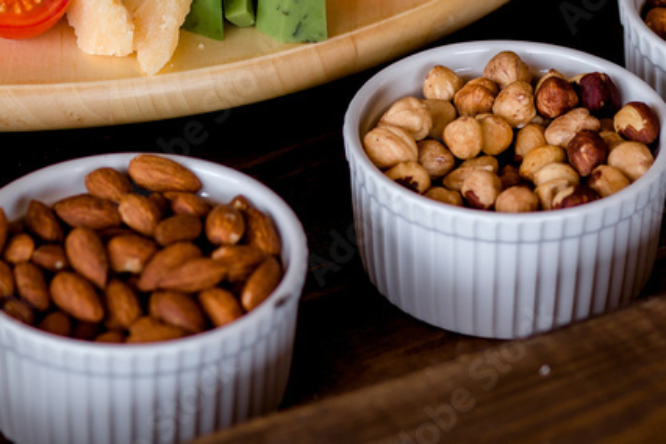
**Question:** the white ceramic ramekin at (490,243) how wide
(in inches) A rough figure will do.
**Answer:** about 3 in

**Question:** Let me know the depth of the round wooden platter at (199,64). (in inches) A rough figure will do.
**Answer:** about 27 in

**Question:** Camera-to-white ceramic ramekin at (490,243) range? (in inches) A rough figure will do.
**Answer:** about 25 in

